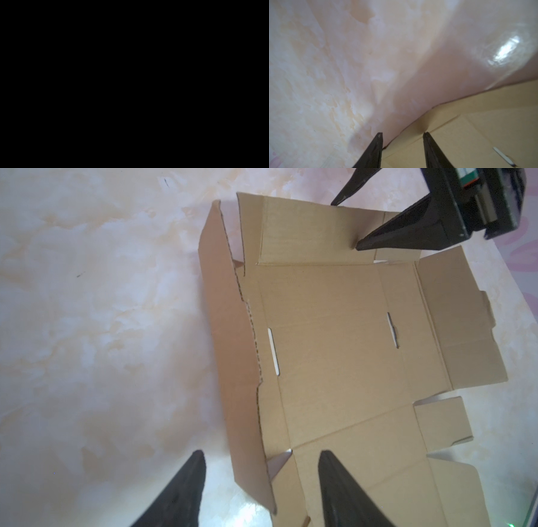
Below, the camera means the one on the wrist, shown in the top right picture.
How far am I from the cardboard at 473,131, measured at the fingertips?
0.077 m
